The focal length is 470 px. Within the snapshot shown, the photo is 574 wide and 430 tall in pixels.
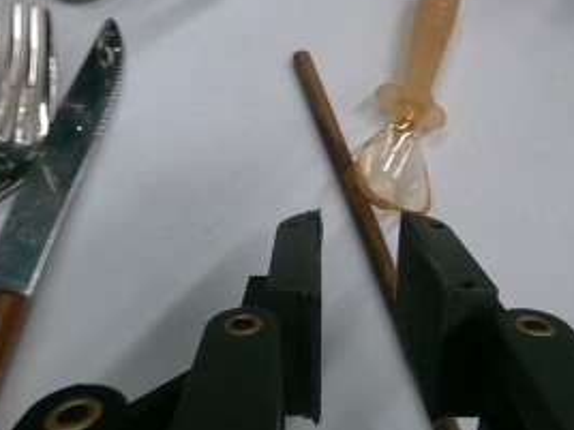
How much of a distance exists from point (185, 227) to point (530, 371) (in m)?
0.104

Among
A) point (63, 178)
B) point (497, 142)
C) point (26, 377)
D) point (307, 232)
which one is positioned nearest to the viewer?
point (307, 232)

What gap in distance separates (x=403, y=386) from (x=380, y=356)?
0.40 inches

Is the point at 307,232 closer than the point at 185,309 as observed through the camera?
Yes

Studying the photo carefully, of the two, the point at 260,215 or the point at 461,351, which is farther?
the point at 260,215

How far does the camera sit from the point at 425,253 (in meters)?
0.085

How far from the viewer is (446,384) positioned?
0.249 ft

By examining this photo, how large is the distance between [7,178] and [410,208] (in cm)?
11.9

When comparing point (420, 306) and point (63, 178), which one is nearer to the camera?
point (420, 306)

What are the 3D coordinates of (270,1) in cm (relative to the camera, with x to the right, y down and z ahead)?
(-0.6, -8.9, 19.6)

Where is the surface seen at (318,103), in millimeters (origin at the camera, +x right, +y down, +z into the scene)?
(11, -40, 169)

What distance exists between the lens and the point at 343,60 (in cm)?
18.5

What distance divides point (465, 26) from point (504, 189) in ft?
0.288

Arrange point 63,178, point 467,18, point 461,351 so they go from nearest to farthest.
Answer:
1. point 461,351
2. point 63,178
3. point 467,18

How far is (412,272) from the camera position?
91 mm

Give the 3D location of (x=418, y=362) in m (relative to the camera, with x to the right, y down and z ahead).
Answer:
(0.025, 0.028, 0.085)

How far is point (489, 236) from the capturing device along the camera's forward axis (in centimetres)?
15.3

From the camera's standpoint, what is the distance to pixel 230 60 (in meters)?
0.176

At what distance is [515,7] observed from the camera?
0.221m

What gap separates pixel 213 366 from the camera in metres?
0.061

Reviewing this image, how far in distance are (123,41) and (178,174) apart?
0.060m

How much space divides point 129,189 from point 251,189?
37 millimetres

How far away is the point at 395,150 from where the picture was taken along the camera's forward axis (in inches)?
6.21
